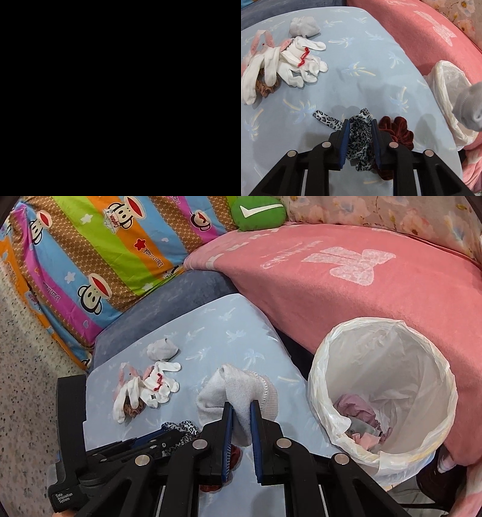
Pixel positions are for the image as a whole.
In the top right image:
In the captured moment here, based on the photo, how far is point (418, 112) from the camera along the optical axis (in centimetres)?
19.0

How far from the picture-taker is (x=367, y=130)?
12.9cm

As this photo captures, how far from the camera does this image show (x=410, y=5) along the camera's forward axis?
1.350 feet

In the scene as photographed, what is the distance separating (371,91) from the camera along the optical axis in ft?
0.616

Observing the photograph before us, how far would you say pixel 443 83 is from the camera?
0.688ft

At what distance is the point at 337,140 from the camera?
86 mm

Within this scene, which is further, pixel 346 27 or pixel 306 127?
pixel 346 27

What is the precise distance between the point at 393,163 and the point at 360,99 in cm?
12.0

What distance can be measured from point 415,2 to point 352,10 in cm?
50.8

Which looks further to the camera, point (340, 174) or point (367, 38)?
point (367, 38)

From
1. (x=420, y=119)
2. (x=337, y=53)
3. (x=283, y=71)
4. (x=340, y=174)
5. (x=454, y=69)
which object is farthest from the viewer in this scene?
(x=454, y=69)

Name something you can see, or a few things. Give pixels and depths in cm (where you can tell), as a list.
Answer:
- light blue table (378, 59): 22.3 cm
- small grey sock (303, 26): 17.3 cm
- pink sock (258, 42)
- leopard-print scrunchie (360, 135): 12.9 cm
- dark red scrunchie (397, 130): 14.6 cm
- bin (446, 86)

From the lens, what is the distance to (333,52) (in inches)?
8.12

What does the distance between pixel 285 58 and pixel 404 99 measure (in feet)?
0.703

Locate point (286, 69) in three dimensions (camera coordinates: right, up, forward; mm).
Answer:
(-117, 42, 152)

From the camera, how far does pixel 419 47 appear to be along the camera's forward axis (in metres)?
0.357

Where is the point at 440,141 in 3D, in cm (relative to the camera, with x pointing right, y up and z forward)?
(15.0, -8.3, 17.5)

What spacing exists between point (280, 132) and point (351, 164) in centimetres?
10.5
